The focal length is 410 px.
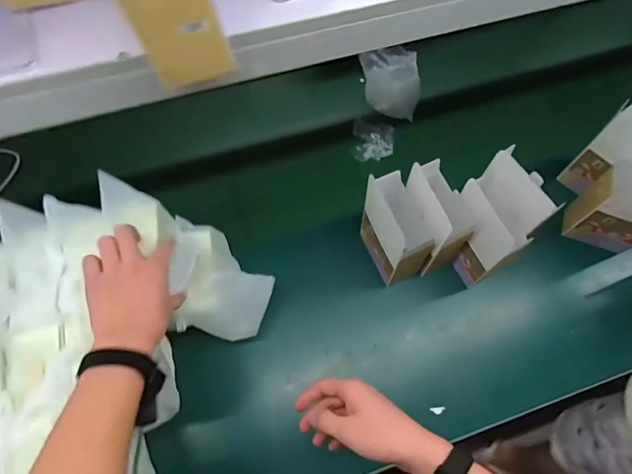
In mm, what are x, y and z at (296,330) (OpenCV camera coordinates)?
(-32, 164, 721)

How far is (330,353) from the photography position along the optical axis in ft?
2.321

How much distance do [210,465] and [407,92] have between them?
79.7 cm

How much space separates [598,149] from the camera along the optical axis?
27.35 inches

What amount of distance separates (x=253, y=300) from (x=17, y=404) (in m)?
0.307

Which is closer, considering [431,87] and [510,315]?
[510,315]

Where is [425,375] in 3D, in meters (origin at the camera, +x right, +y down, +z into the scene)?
(0.199, 0.251, 0.721)

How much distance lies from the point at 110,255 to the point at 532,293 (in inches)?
27.86

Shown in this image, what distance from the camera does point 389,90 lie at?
2.896 ft

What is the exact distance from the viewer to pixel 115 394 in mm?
366

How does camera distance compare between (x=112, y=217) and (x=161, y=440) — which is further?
(x=161, y=440)

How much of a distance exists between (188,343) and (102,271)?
0.250m

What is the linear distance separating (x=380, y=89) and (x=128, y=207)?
1.892 feet

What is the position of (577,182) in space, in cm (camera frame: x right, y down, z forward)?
(51.6, -10.8, 76.1)

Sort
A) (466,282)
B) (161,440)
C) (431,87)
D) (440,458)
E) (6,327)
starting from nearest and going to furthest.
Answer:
(440,458), (6,327), (161,440), (466,282), (431,87)

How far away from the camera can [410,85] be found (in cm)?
87.1

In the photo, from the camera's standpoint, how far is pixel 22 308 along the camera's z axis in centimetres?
54.2

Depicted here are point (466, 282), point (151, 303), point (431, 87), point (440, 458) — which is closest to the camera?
point (440, 458)

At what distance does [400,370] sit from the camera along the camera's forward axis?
709 mm

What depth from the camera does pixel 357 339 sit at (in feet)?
2.330

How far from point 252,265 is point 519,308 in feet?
1.688

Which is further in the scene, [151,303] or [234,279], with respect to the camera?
[234,279]

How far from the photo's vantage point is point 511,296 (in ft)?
2.472
